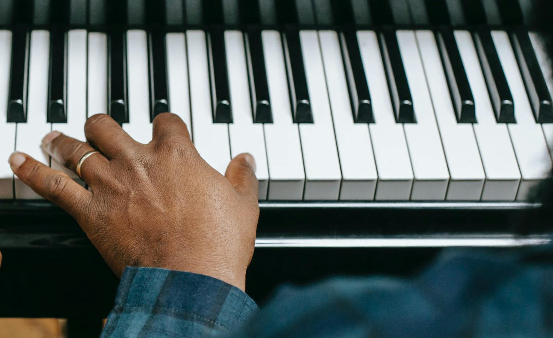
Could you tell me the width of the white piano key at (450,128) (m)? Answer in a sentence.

The width across the white piano key at (450,128) works out to 0.022 metres.

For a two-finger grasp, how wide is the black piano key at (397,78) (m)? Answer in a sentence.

The real width of the black piano key at (397,78) is roughly 0.013 metres.

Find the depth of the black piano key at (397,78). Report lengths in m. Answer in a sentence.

The estimated depth of the black piano key at (397,78) from the camera is 0.689 metres.

